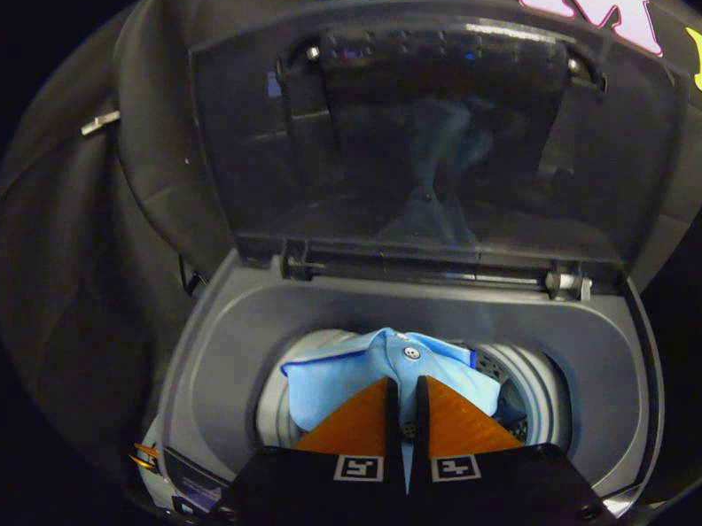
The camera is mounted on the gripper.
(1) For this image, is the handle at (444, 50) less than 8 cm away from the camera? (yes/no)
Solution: No.
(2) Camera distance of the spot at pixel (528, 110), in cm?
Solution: Its depth is about 12 cm.
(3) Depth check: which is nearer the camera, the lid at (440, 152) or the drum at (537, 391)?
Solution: It looks like the lid is nearer.
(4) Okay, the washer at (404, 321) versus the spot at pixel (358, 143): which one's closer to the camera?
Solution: It looks like the spot at pixel (358, 143) is nearer.
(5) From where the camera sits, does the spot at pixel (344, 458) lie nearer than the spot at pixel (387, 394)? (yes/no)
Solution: Yes.
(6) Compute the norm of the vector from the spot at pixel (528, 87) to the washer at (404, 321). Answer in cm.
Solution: roughly 22 cm
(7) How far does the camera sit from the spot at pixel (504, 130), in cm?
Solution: Its depth is about 14 cm.
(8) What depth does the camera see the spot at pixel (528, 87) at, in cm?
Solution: Looks like 11 cm.
